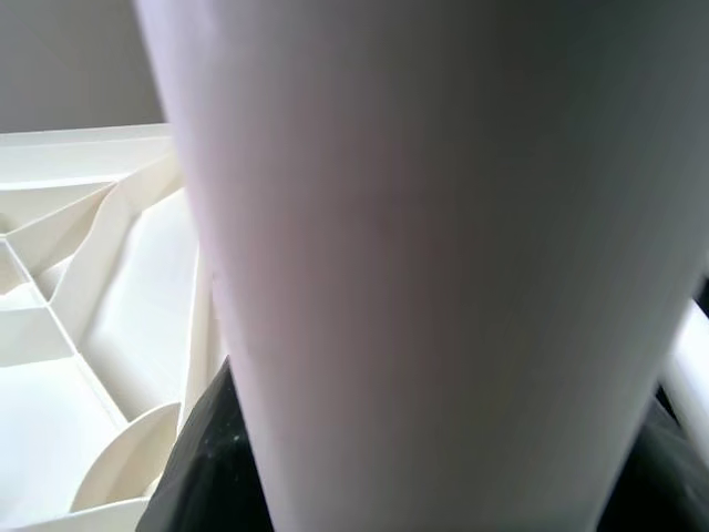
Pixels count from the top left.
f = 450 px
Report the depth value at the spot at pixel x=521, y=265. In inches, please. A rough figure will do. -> 2 in
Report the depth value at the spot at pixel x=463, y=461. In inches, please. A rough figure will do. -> 2 in
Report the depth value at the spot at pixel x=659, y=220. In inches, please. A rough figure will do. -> 2 in
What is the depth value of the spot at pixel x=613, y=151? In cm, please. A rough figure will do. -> 4 cm
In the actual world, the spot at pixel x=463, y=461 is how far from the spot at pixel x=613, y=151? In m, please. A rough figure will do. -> 0.04 m
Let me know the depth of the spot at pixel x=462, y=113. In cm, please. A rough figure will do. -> 4 cm
